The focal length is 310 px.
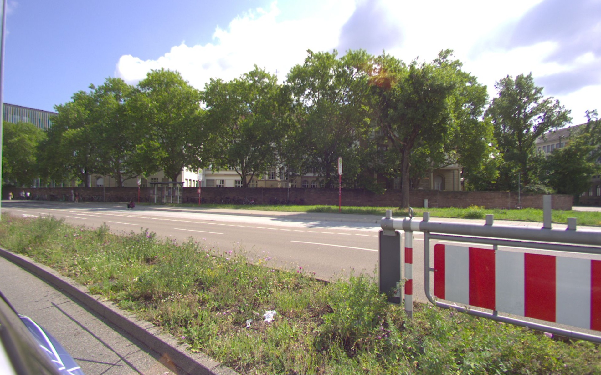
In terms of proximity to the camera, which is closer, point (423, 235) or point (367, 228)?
point (423, 235)

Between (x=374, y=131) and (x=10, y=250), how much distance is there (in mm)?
43716

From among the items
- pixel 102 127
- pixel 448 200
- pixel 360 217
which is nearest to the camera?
pixel 360 217

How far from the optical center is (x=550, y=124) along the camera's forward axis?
161 ft

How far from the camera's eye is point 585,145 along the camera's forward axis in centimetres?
4815

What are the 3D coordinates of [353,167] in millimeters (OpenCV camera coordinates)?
(6666, -2099, 36341)

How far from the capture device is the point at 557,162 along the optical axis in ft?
154

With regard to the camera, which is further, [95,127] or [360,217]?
[95,127]

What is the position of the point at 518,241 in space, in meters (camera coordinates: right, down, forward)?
(6.55, 1.57, 9.21)

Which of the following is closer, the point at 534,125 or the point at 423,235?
the point at 423,235

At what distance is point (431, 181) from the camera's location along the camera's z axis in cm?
4901

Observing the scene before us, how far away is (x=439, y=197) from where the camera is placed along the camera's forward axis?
3895 cm

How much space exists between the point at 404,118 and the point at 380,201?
65.9 ft

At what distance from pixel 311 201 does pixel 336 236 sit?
29869 millimetres

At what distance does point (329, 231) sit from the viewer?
12.4m

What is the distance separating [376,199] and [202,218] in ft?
81.2

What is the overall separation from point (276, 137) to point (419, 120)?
66.9 feet

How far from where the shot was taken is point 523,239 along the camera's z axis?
9531mm

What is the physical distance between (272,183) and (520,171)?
46.7 m

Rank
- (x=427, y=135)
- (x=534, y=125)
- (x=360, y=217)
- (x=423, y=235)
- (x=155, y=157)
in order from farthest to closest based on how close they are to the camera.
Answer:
(x=534, y=125)
(x=155, y=157)
(x=427, y=135)
(x=360, y=217)
(x=423, y=235)

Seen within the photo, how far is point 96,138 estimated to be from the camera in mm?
39191

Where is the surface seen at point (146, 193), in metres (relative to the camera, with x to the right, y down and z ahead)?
(-21.81, 1.03, 45.53)

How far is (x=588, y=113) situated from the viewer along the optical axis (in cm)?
4902
